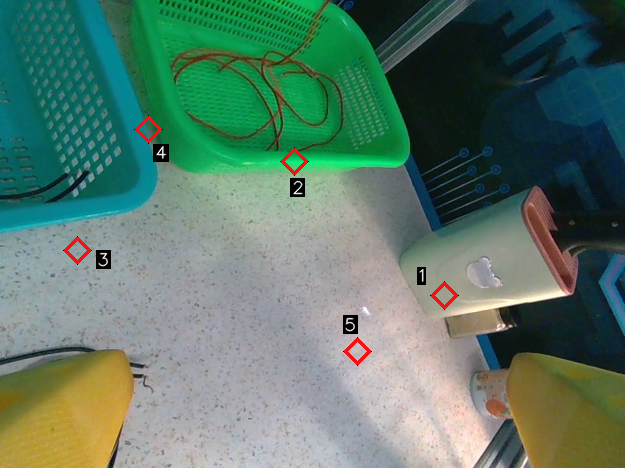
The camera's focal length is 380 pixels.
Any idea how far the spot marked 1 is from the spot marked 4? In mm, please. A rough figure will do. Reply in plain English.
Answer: Straight-line distance, the spot marked 1 to the spot marked 4: 453 mm.
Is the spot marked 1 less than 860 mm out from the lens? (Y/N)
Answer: Y
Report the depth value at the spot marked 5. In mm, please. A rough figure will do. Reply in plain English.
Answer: The depth at the spot marked 5 is 480 mm.
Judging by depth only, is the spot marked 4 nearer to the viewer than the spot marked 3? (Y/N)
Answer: N
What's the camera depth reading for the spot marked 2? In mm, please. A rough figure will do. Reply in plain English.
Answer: The camera sees the spot marked 2 at a depth of 385 mm.
